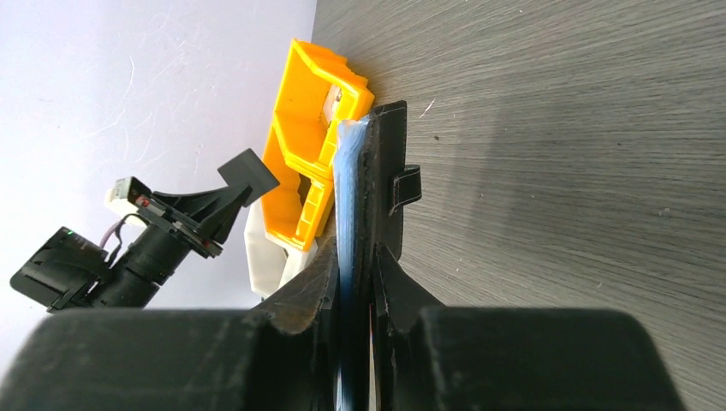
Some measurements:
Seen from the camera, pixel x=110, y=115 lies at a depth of 64.8 cm.
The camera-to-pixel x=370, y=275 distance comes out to 10.7 cm.
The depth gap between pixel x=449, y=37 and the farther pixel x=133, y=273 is 7.6 cm.
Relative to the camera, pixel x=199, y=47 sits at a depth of 68.7 cm.
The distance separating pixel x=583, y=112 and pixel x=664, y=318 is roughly 11.5 cm.
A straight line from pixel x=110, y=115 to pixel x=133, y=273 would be 39.0 cm long.
